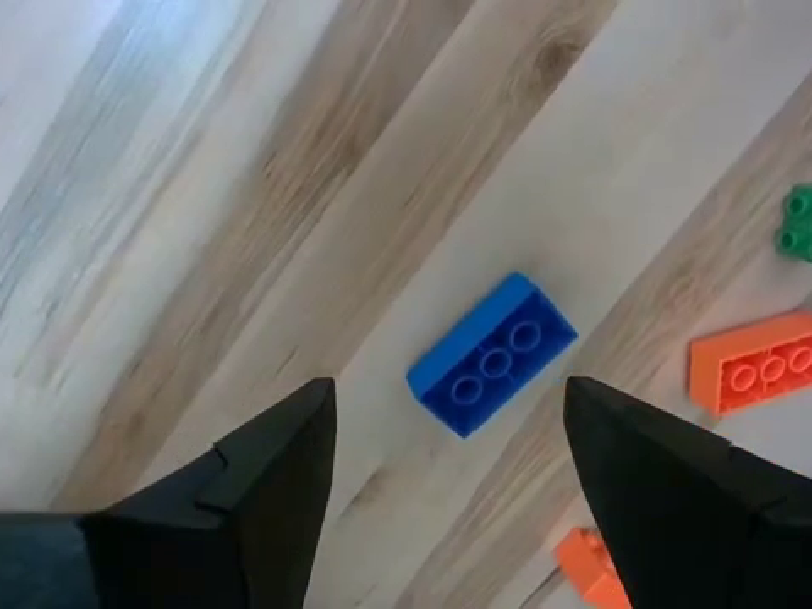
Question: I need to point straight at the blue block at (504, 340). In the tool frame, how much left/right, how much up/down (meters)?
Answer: 0.031 meters to the right / 0.030 meters down.

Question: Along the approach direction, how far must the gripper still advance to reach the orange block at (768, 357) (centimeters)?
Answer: ~13.3 centimeters.

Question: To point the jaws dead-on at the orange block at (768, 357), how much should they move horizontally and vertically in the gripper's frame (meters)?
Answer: 0.161 meters to the right / 0.052 meters down.

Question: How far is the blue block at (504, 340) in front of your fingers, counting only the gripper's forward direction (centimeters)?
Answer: ~10.2 centimeters.

